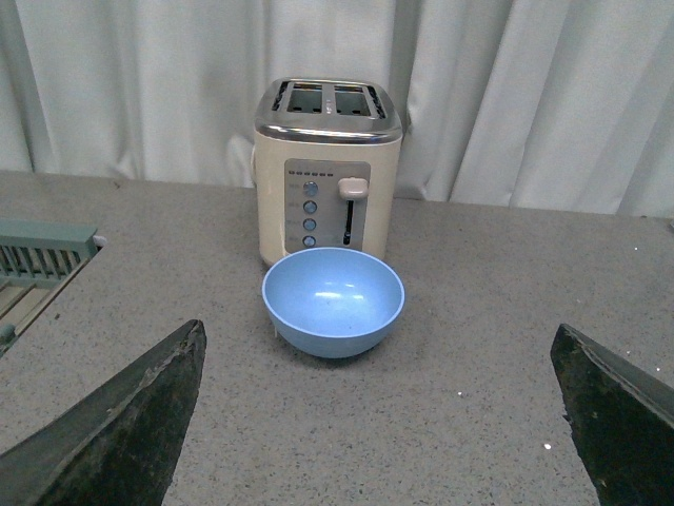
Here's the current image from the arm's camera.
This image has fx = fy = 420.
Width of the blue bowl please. 5.2 inches
